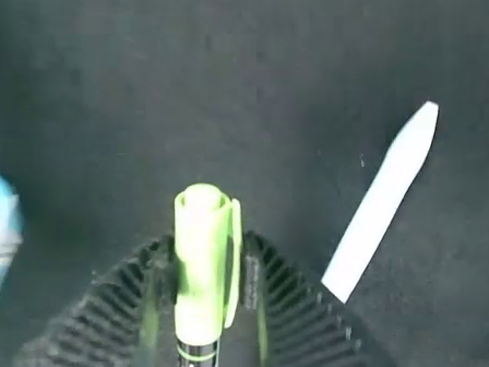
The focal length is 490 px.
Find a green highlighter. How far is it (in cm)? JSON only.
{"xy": [209, 217], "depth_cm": 11.3}
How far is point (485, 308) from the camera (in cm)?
18.3
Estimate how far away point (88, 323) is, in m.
0.095
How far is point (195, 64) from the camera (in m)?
0.163
